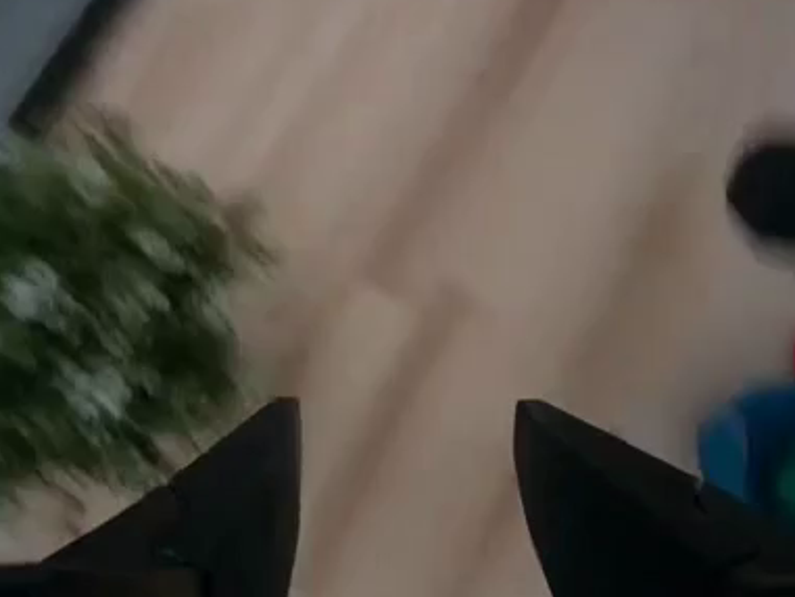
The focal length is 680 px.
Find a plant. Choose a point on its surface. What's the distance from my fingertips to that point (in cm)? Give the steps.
Where the fingertips would meet: at (409, 436), depth ≈ 11.0 cm
Plant: at (30, 351), depth ≈ 23.1 cm
Ahead = object depth − fingertip depth = 23.1 − 11.0 = 12.1 cm
Right of the fingertips ≈ -11.9 cm
Down from the fingertips ≈ -0.8 cm
Distance = √(ahead² + right² + down²) = √(12.1² + (-11.9)² + (-0.8)²) = 17.0 cm
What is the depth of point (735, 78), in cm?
42.5
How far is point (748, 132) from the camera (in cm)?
41.5
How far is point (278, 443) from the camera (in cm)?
8.7
